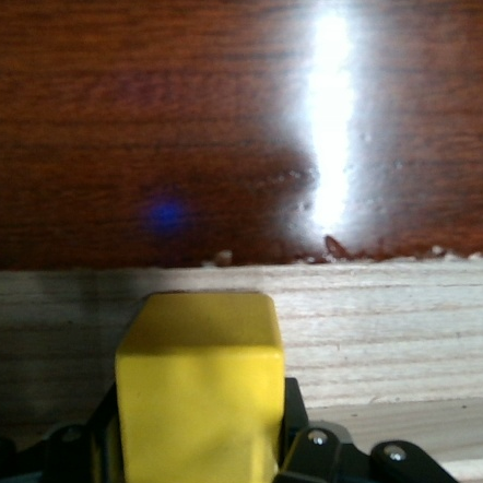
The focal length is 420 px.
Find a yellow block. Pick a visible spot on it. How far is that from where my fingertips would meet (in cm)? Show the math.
Where the fingertips would meet: at (209, 400), depth ≈ 16.4 cm
Yellow block: at (199, 356), depth ≈ 12.0 cm
Forward = object depth - fingertip depth = 12.0 - 16.4 = -4.4 cm
Right of the fingertips ≈ 0.0 cm
Down from the fingertips ≈ -2.8 cm
Total distance = √(forward² + right² + down²) = √((-4.4)² + 0.0² + (-2.8)²) = 5.2 cm
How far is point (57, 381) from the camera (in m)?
0.174
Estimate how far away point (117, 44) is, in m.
0.074
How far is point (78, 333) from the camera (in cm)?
17.1
